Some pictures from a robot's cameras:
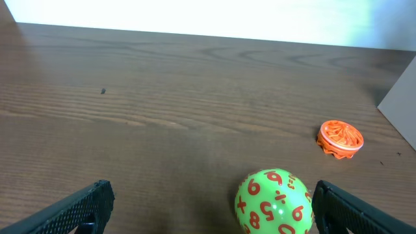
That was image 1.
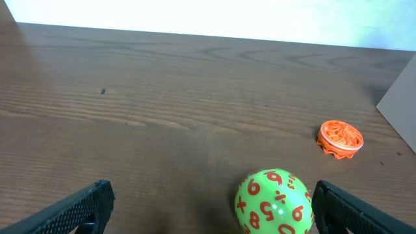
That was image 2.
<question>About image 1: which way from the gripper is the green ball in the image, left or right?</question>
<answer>right</answer>
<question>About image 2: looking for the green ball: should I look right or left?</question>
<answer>right</answer>
